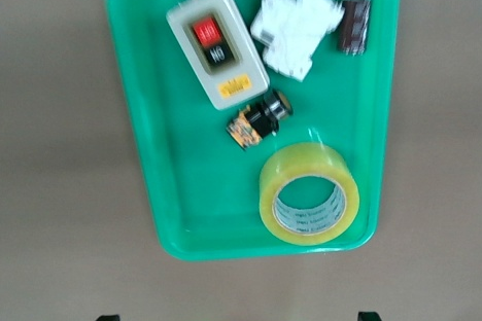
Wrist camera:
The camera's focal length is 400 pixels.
Q: how far away is the green tray seen at (200, 178) from the tape seen at (317, 224)
(A) 0.839 m (B) 0.265 m (C) 0.471 m (D) 0.149 m
A: (D)
Q: What width must the gripper clear to close on the tape?
(A) 0.174 m (B) 0.106 m (C) 0.039 m (D) 0.064 m
A: (B)
